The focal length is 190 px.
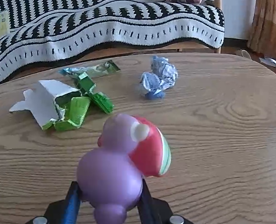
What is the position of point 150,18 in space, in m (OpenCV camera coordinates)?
(0.071, -0.439, 0.797)

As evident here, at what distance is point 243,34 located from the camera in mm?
1712

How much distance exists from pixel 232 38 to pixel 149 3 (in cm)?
130.5

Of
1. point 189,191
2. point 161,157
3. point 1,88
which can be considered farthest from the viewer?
point 1,88

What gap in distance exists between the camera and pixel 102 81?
297 millimetres

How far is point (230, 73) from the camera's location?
0.313 meters

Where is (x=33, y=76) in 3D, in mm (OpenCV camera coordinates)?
(-218, -82, 349)

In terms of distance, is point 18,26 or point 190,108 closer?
point 190,108

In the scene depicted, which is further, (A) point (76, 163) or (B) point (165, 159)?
(A) point (76, 163)

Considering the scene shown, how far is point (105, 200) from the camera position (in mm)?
96

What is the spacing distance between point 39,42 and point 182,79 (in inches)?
29.03

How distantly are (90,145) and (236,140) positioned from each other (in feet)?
0.534

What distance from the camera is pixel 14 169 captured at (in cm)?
16.5

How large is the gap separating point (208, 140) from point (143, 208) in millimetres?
123

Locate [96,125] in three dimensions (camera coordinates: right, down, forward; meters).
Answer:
(-0.049, 0.016, 0.215)

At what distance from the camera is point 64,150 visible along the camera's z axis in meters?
0.187

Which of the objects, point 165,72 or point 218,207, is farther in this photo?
point 165,72

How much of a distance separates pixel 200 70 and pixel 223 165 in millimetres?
202

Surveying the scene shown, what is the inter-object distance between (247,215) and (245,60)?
1.188 feet

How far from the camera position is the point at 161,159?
11.2cm

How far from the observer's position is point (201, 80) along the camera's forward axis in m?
0.289

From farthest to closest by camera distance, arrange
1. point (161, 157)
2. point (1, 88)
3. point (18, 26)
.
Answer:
1. point (18, 26)
2. point (1, 88)
3. point (161, 157)

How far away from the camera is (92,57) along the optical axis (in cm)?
85.0
